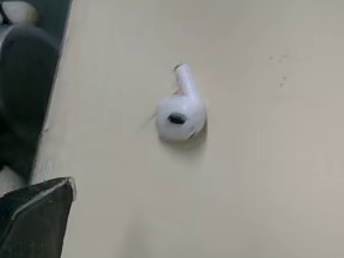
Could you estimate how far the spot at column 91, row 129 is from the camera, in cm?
16.5 cm.
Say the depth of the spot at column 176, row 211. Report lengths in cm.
15.0 cm.
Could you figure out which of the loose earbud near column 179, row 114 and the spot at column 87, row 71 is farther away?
The spot at column 87, row 71.
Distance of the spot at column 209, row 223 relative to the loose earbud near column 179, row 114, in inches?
1.4 in.
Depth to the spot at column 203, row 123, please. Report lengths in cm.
15.6 cm.
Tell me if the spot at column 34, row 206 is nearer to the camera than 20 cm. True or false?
True.
